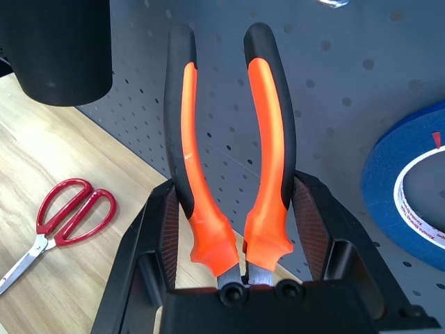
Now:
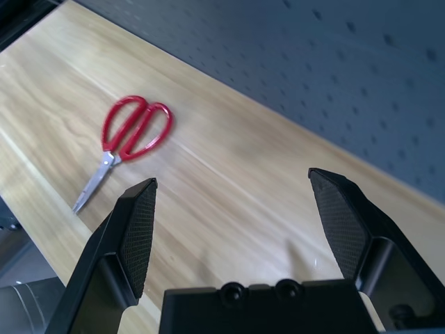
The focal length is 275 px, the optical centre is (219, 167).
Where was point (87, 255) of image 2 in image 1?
on the gripper
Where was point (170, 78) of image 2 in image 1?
[118, 167]
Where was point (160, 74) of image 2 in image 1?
[109, 160]
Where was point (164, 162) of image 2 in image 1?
[102, 251]
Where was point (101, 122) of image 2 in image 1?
[39, 202]
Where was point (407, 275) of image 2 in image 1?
on the gripper
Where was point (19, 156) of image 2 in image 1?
out of view
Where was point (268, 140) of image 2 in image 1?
hidden
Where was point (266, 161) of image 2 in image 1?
hidden
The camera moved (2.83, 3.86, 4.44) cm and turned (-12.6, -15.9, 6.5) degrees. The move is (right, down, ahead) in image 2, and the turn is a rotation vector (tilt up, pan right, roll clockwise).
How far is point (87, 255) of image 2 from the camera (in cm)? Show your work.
In image 1: it moves with the camera, so can't triangulate
Estimated depth ≈ 7.9 cm
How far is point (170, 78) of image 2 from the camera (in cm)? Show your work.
In image 1: (118, 167)
Lens distortion: small
Without the rotation = (118, 167) rotated by (12.6, 15.9, -6.5) degrees = (195, 114)
Parallax in y = 114 - 78 = 36 px
Pixels from centre = 114 - 167 = -53 px
Depth = (focal length · move down - pixels from centre · move ahead) / parallax = (275 · 3.86 - (-53) · 4.44) / 36 = (1061.5 - (-235.32)) / 36 = 1296.82 / 36 = 36.0 cm
